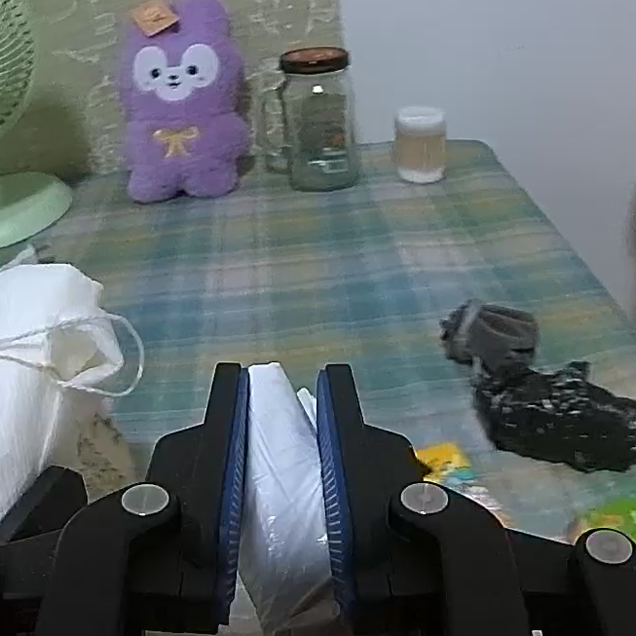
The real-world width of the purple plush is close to 123 millimetres.
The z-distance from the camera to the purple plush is 606 millimetres.
